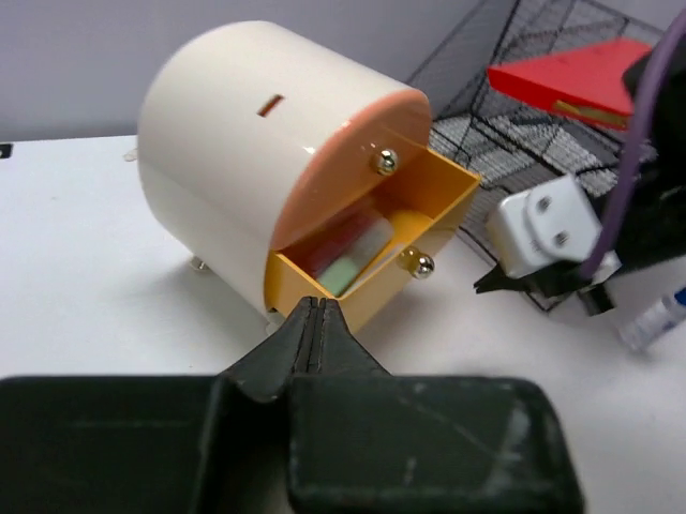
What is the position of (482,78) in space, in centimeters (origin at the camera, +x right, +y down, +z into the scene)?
(28.3, -34.9, 79.9)

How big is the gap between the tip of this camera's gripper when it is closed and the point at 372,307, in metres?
0.20

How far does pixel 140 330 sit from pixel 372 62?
0.55 metres

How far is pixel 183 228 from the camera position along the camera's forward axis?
0.37m

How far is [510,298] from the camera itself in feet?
1.77

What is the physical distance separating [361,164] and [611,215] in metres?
0.18

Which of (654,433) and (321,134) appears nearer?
(321,134)

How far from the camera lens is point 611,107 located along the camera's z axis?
0.37 metres

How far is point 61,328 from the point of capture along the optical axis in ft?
1.38

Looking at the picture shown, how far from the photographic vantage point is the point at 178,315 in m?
0.45

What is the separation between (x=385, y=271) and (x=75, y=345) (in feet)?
1.04

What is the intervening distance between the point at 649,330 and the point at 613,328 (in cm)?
4.8

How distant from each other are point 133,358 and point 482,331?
0.39 metres

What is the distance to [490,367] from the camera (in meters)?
0.47

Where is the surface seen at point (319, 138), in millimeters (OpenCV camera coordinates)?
(-10, -82, 283)

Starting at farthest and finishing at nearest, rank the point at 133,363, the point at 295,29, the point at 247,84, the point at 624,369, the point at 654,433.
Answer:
1. the point at 295,29
2. the point at 624,369
3. the point at 654,433
4. the point at 133,363
5. the point at 247,84

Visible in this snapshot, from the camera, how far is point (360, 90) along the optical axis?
12.12 inches

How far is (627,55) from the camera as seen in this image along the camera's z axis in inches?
20.68

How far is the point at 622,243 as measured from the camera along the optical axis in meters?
0.25

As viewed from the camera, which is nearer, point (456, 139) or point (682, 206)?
point (682, 206)

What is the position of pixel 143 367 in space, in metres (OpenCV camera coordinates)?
(-0.187, 0.104, 0.408)

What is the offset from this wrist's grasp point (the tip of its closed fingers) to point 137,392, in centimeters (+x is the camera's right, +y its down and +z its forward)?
(-1.0, -0.6, -11.6)

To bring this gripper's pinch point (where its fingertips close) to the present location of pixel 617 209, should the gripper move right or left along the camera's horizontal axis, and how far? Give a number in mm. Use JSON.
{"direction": "right", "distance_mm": 128}

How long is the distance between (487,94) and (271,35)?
1.996 feet

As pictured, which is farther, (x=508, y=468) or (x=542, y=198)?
(x=542, y=198)

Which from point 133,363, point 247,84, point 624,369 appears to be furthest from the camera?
point 624,369

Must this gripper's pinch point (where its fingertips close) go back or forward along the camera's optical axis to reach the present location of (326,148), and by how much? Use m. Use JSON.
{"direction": "forward", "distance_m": 0.131}
